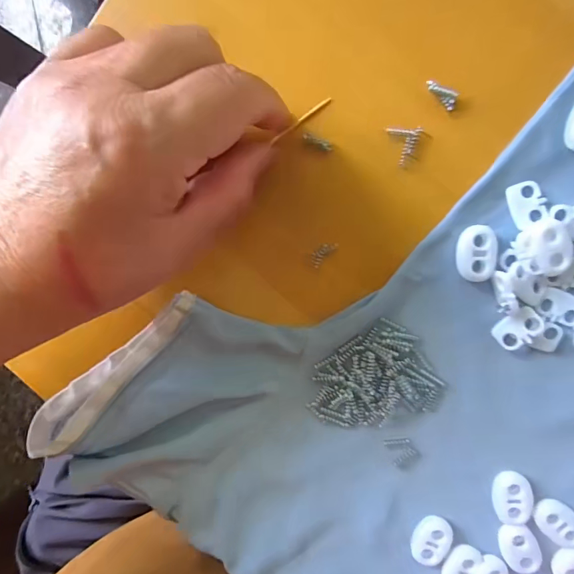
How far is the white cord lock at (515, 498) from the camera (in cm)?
17.0
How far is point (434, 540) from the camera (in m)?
0.173
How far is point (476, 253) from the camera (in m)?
0.158
